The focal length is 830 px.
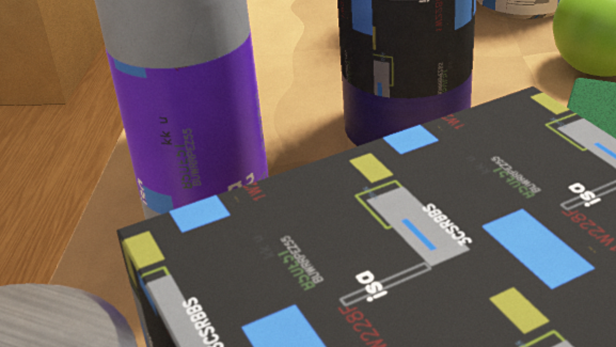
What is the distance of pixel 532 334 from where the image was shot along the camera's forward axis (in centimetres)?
23.4

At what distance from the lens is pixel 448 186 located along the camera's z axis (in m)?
0.295

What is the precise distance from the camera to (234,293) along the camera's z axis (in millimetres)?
259

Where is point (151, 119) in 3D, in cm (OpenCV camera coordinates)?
(-6.4, -2.2, 34.3)

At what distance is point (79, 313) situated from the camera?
227 mm

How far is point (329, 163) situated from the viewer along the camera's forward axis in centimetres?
31.2

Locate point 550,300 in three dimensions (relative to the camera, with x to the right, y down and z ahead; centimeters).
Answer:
(7.3, 3.8, 24.5)

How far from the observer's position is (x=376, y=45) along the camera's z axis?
430 mm

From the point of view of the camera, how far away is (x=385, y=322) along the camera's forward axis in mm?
243

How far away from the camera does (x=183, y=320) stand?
0.251 metres

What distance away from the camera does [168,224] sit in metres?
0.289

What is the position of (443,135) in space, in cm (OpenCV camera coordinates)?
(5.3, -1.5, 32.2)
